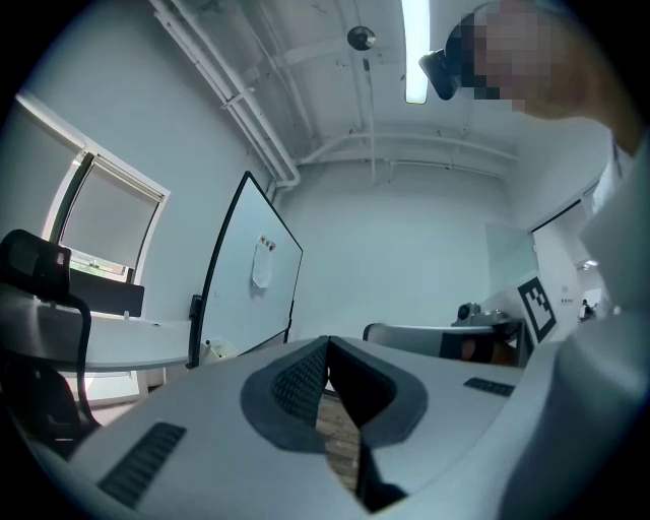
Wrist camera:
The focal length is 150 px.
1. How much distance separates the camera from point (373, 209)? Tell me briefly.
Roughly 207 cm.
2. Estimate the camera's range to point (431, 205). Answer in a sentence.
That's 185 cm.
3. Estimate how far from the lens point (314, 172) is. Answer in a sentence.
Point (314, 172) sits about 258 cm away.
4. Estimate depth: point (359, 265). Tell me briefly.
Roughly 191 cm from the viewpoint.
5. Give me the range from the camera to point (447, 338). Tell me briefly.
About 9 cm from the camera.
6. Please tell me the depth of point (284, 231) as seen from the camera. Answer in a sentence.
That's 114 cm.
